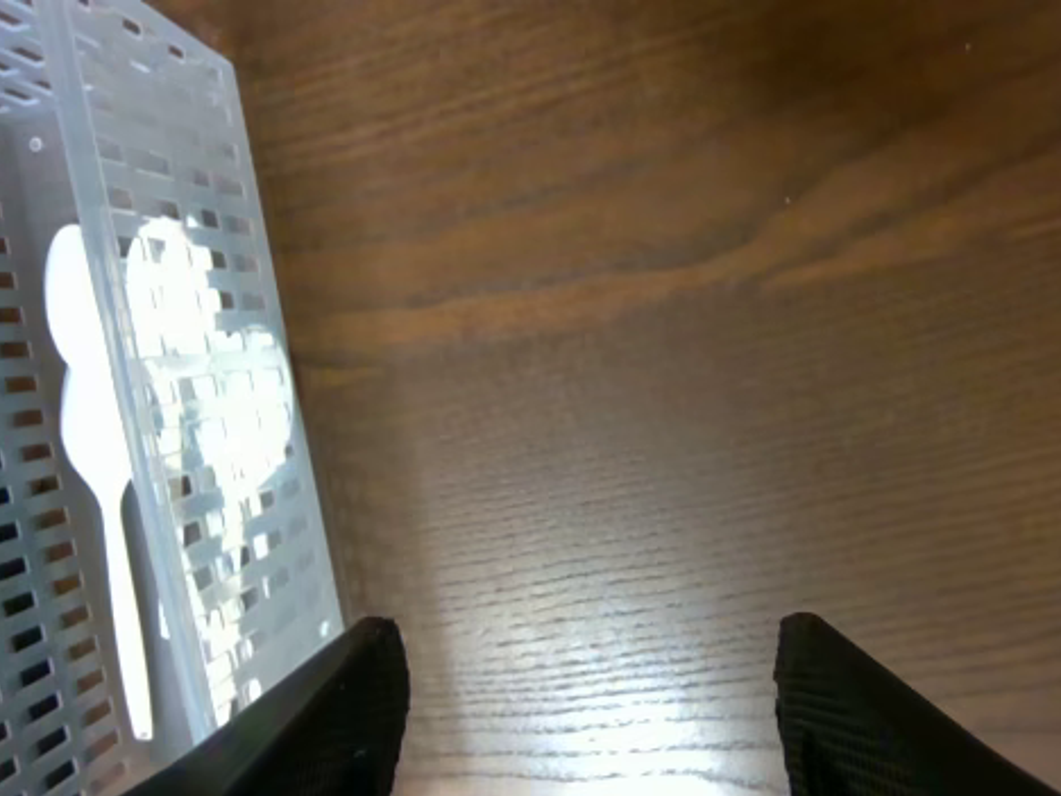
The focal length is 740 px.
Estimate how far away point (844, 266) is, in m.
0.24
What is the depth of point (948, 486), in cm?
24.3
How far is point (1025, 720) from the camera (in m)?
0.25
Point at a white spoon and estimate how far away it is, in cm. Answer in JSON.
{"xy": [94, 434], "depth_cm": 28.9}
